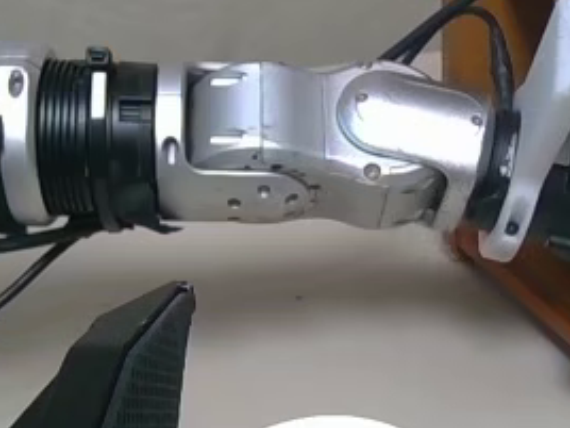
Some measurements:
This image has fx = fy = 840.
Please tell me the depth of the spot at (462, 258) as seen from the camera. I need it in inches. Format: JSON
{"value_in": 16.6}
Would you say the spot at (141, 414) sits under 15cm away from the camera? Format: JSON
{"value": true}
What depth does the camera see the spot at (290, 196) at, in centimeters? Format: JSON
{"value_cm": 30.0}
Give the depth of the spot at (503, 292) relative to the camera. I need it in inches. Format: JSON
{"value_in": 15.4}
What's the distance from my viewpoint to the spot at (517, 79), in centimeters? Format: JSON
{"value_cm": 37.6}
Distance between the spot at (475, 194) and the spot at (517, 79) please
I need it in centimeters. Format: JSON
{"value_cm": 11.0}
